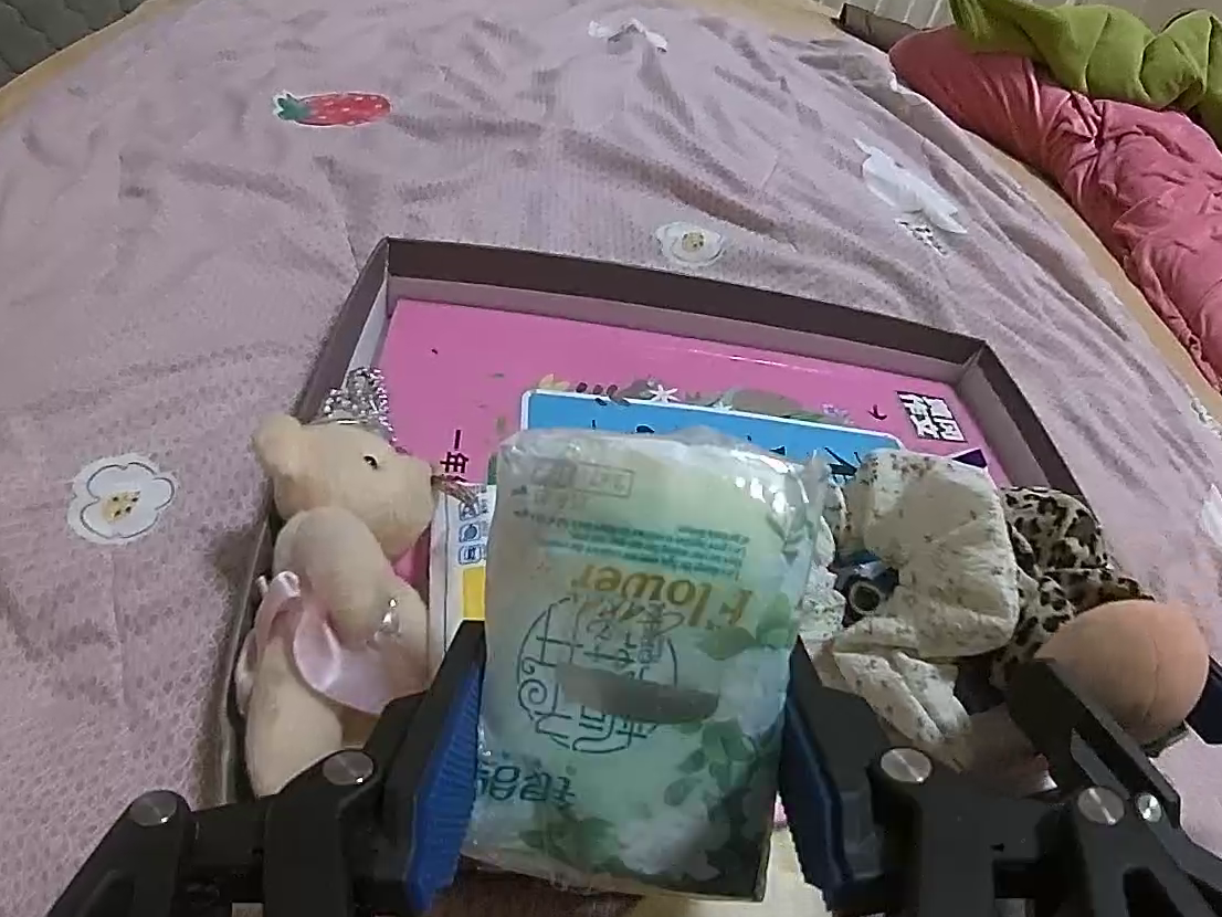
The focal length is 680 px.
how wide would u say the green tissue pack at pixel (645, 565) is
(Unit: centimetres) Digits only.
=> 4.7
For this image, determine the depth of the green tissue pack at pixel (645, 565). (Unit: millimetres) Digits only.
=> 100
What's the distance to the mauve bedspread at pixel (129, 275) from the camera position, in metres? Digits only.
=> 0.224
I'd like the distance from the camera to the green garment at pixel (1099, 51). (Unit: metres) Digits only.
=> 0.682
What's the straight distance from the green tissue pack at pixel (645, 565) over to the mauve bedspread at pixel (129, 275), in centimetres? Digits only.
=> 26.6
